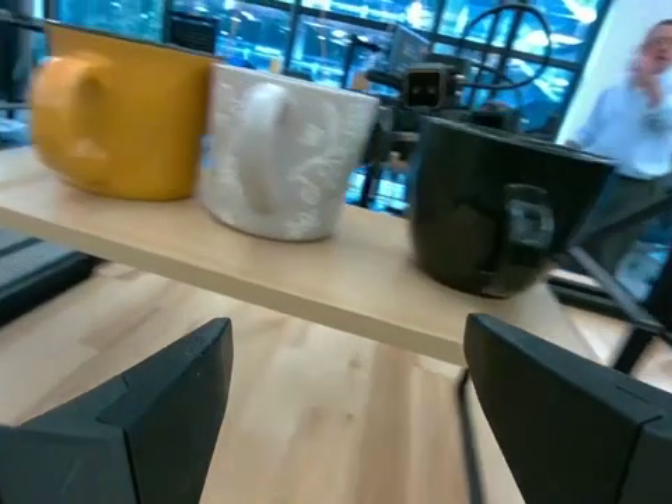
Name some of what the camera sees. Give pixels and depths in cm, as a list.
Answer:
- yellow-orange mug (122,108): 25.1 cm

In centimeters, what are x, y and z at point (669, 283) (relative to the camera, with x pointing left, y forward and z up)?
(-47.6, 67.7, -4.5)

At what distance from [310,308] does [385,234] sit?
0.14 metres

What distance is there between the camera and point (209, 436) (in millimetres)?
86

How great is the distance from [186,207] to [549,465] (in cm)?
26.0

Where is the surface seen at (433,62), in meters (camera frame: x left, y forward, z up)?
(-0.127, 0.609, 0.250)

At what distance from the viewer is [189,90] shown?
266 mm

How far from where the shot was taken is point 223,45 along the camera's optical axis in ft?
12.40

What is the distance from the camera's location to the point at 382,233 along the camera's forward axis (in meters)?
0.34

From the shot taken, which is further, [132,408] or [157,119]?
[157,119]

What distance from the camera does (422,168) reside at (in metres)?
0.26

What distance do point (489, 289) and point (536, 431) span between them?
0.18 m

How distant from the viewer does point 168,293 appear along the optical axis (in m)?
0.47

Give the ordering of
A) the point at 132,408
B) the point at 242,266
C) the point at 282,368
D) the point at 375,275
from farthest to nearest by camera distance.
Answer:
the point at 282,368, the point at 375,275, the point at 242,266, the point at 132,408

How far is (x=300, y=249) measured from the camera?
0.891 ft

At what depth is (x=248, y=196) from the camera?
0.794ft

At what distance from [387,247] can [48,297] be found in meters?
0.32

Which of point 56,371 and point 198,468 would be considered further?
point 56,371
